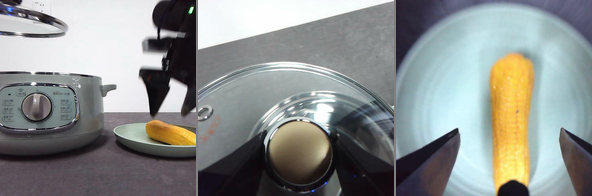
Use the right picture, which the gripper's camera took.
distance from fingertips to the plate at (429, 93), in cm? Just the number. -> 10.2
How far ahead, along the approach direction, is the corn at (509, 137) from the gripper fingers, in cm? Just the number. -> 1.7
